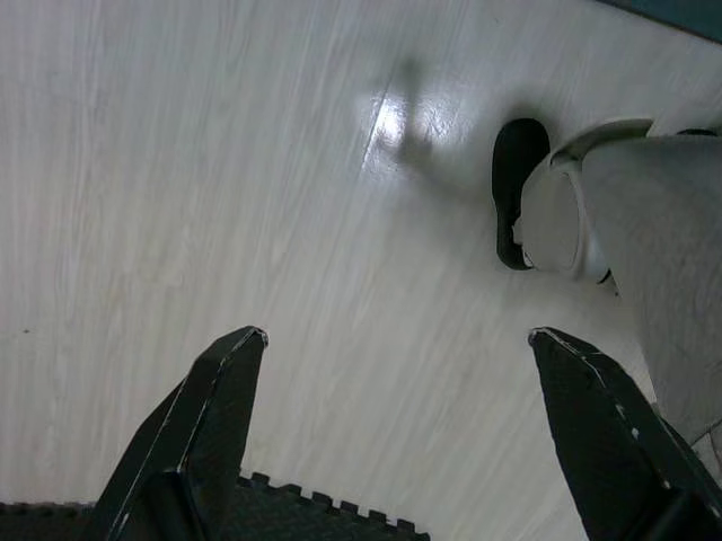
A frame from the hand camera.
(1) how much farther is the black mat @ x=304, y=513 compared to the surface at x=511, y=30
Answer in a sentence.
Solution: That's about 0.252 metres.
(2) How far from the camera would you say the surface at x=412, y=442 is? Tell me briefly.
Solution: About 0.721 metres.
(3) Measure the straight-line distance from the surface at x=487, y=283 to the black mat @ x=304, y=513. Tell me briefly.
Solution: 0.499 metres
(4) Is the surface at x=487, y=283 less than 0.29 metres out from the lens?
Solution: Nope
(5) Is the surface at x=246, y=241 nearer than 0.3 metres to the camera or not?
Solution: Nope
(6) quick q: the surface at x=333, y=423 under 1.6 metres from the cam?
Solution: Yep
